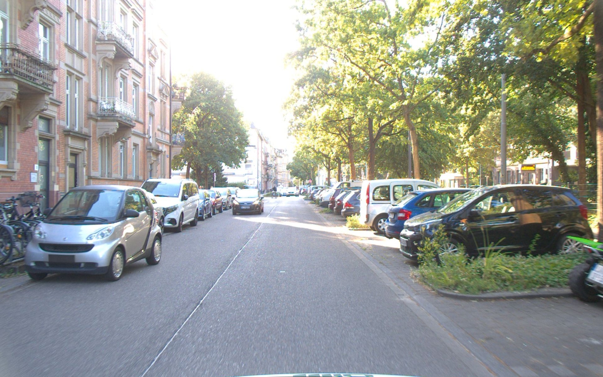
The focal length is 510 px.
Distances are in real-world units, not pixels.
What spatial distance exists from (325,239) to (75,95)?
14491 millimetres

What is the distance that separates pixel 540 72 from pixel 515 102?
239 inches

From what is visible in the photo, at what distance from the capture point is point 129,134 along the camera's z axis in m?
27.8

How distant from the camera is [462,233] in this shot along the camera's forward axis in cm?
948

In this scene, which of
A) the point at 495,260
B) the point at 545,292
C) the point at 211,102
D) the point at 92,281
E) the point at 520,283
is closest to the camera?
the point at 545,292

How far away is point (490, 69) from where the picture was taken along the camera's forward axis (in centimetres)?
1967

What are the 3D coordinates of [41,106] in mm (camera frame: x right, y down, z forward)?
(-9510, -2683, 18228)

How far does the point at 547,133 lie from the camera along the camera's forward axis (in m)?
24.6

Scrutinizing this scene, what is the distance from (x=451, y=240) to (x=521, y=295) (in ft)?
8.80

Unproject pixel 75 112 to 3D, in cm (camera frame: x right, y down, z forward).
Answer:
(-1057, -318, 2322)

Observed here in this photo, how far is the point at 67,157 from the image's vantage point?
72.6 ft

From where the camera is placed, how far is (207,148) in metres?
58.9

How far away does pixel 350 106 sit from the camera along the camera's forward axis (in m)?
25.6

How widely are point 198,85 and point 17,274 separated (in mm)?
51251

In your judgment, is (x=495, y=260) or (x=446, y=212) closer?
(x=495, y=260)

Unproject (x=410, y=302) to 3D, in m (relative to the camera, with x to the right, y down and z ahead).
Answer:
(1.43, 1.52, 6.92)

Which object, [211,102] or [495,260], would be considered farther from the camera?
[211,102]

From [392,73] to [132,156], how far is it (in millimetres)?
17095

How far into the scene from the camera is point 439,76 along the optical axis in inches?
692

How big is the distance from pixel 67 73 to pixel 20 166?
5707 mm

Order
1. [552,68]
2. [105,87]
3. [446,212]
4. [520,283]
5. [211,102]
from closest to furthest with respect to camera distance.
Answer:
1. [520,283]
2. [446,212]
3. [552,68]
4. [105,87]
5. [211,102]

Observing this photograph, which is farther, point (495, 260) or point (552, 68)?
point (552, 68)

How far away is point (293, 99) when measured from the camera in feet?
110
